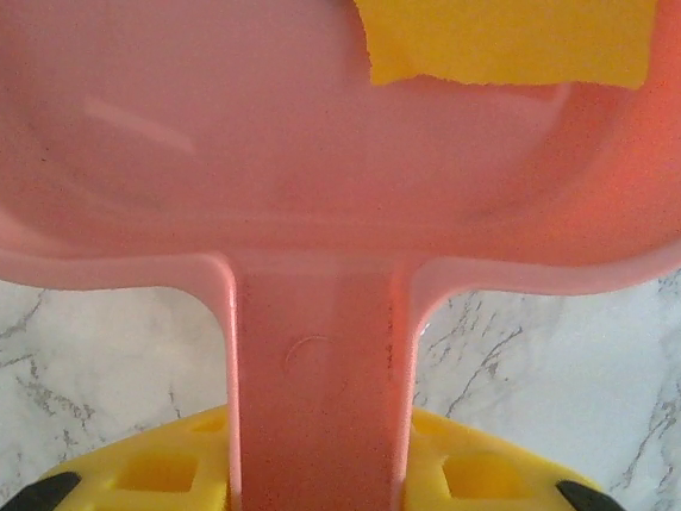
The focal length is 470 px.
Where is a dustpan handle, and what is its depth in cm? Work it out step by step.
Pixel: (322, 348)
Edge pixels: (230, 413), (410, 413)
Size in the image = 410 − 230 = 180 px
Physical size ≈ 2.6 cm
Depth = focal length × physical size ÷ size in the image = 470 × 2.6 ÷ 180 = 6.8 cm
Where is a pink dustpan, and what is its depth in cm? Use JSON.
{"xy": [208, 149], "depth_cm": 9.0}
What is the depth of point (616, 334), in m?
0.119
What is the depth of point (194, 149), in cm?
9.0
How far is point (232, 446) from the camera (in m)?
0.068
